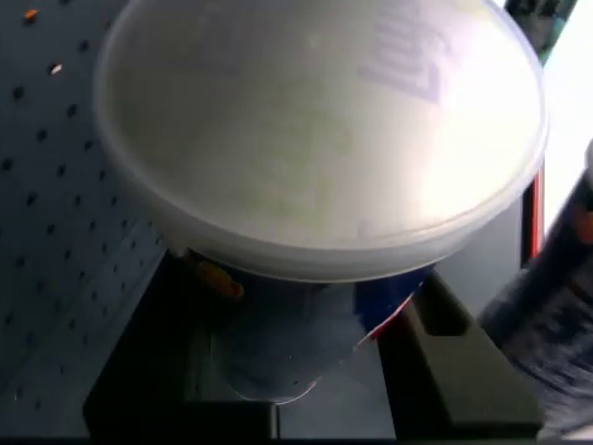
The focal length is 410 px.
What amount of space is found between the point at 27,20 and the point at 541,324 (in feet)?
0.919

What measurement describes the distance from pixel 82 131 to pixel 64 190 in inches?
1.60

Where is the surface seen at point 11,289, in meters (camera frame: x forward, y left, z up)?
(0.228, 0.173, -0.041)

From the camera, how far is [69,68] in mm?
234

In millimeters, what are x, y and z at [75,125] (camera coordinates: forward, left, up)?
(247, 142, 62)

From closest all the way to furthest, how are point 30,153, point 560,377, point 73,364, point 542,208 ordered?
point 560,377 < point 30,153 < point 73,364 < point 542,208

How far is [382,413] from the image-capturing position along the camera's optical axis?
0.874 ft

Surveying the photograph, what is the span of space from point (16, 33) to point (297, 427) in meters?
0.282

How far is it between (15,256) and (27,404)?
106 millimetres

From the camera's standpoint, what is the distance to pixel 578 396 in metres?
0.166

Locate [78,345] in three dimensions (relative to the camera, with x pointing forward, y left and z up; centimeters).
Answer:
(28.7, 16.4, -9.3)

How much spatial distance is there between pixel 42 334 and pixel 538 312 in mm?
282

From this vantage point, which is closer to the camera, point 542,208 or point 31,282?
point 31,282

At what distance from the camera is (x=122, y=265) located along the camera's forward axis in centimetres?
31.6

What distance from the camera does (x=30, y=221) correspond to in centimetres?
23.0

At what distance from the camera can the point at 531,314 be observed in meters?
0.163

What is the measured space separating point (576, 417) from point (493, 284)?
6.33 inches

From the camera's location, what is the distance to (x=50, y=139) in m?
0.232

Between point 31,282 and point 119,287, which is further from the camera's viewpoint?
point 119,287

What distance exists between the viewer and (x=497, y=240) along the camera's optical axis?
35.9 cm

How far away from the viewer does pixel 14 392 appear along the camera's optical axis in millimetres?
241

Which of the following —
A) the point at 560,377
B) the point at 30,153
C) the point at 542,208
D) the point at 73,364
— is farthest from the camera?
the point at 542,208

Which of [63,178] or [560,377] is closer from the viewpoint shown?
[560,377]
